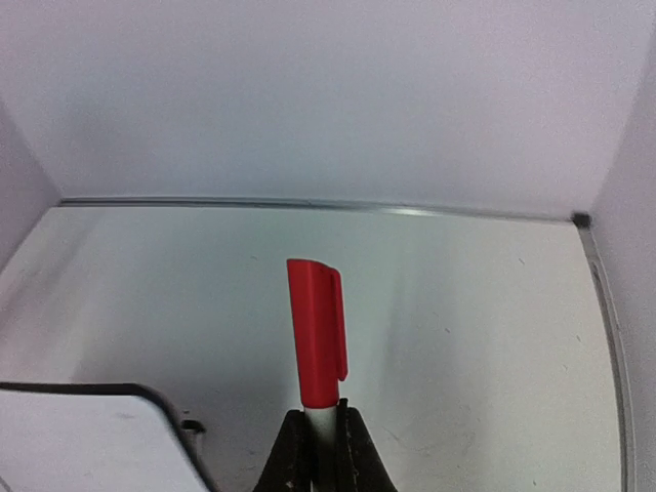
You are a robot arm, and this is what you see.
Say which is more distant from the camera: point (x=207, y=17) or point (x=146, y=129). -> Point (x=146, y=129)
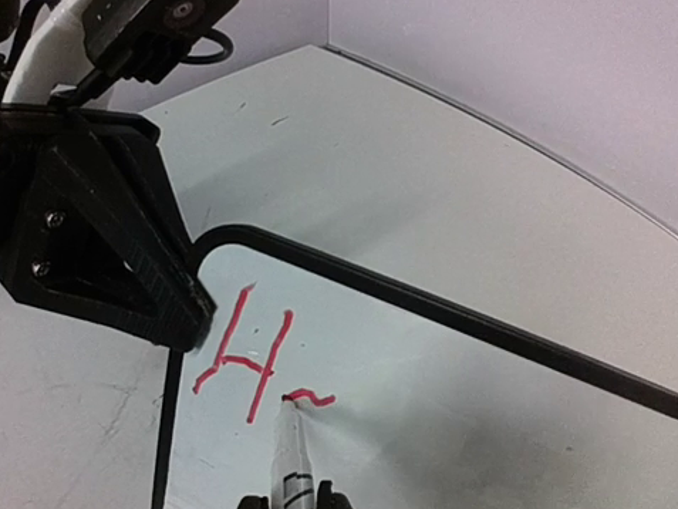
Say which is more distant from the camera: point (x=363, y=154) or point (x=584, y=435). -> Point (x=363, y=154)
